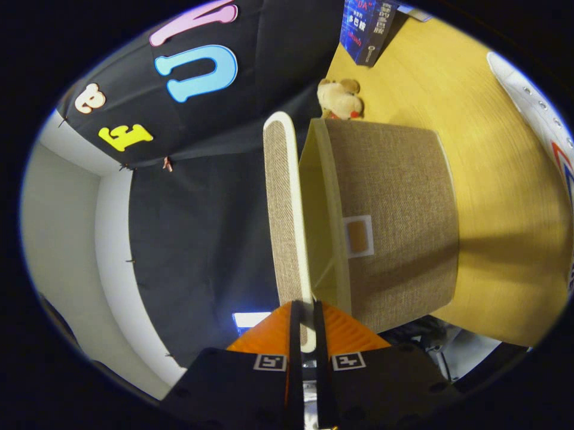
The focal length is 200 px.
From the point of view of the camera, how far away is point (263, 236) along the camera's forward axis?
1102mm

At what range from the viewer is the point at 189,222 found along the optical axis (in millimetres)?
1098

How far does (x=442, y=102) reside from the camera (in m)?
0.15

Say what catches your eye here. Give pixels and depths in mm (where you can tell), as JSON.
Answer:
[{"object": "counter", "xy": [494, 180]}, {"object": "lid", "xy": [285, 209]}, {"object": "storage box", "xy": [398, 221], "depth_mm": 172}, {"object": "white shoe", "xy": [554, 149]}]

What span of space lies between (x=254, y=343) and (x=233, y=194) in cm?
110.2

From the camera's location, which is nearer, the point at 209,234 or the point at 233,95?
the point at 233,95

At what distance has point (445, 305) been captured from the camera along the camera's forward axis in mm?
176

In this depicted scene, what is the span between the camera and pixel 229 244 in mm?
1097

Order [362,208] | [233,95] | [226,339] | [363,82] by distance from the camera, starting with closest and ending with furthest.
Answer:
[362,208] → [363,82] → [233,95] → [226,339]

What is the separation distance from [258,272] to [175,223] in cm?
62.4

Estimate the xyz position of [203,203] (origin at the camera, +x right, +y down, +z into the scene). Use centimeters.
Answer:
(-50.5, -7.9, 111.1)

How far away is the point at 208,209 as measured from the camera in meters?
1.11

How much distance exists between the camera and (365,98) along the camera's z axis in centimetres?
35.8

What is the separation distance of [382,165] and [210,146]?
3.712 ft

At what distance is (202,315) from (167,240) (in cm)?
59.6

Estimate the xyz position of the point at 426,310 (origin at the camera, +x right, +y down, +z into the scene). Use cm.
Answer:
(17.2, 13.7, 17.1)

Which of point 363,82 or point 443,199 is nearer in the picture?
point 443,199

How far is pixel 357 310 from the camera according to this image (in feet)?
0.54
